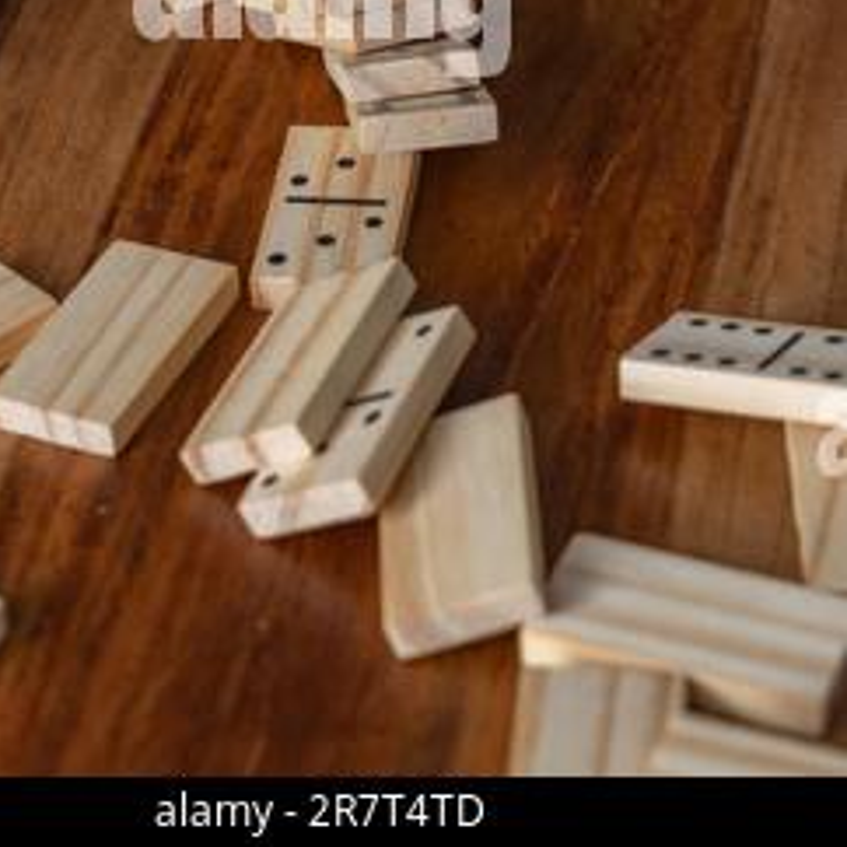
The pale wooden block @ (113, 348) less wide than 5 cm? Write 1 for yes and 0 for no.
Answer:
1
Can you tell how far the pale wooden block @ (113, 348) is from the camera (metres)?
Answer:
0.922 m.
